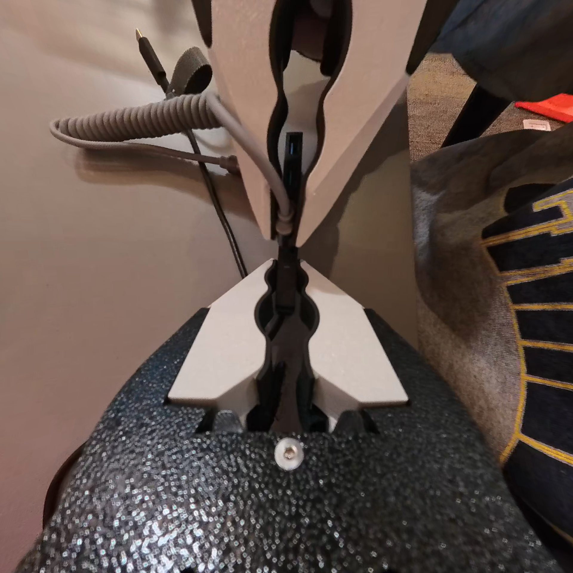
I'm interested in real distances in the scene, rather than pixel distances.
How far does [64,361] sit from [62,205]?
99 mm

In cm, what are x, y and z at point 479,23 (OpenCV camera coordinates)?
(12.8, -17.4, 15.9)

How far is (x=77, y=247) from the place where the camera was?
0.151m

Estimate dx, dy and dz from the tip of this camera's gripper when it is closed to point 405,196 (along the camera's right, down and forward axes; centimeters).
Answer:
(8.4, -4.9, 1.9)

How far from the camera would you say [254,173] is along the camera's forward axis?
3.62 inches

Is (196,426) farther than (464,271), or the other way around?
(464,271)

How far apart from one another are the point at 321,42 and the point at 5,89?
224 millimetres

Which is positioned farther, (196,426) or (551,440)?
(551,440)

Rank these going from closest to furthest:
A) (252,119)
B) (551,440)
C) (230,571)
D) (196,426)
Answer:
(230,571) < (196,426) < (252,119) < (551,440)

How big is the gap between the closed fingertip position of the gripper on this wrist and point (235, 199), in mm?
58

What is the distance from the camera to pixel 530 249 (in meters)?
0.153

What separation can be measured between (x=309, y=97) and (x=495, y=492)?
0.759 feet

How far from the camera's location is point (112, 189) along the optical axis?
0.526 ft

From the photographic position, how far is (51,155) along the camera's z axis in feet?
0.534

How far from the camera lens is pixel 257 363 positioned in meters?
0.073

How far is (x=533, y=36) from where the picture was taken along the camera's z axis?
15.9 centimetres

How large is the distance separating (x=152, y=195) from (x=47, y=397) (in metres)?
0.133

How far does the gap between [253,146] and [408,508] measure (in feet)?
0.336

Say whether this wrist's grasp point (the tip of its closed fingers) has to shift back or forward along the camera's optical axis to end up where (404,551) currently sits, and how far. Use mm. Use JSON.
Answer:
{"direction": "back", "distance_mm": 114}

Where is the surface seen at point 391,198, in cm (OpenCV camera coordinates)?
(7.4, -6.3, 17.0)

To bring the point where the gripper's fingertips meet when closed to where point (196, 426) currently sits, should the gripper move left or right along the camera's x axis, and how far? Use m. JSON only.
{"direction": "left", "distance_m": 0.022}

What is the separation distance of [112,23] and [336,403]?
306mm

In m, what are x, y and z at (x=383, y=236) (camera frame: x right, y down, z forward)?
(0.066, -0.034, 0.164)

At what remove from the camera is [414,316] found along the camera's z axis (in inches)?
6.06

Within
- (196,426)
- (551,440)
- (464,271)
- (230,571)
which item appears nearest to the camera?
(230,571)

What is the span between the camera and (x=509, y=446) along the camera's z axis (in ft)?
0.490

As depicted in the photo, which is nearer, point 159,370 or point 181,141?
point 159,370
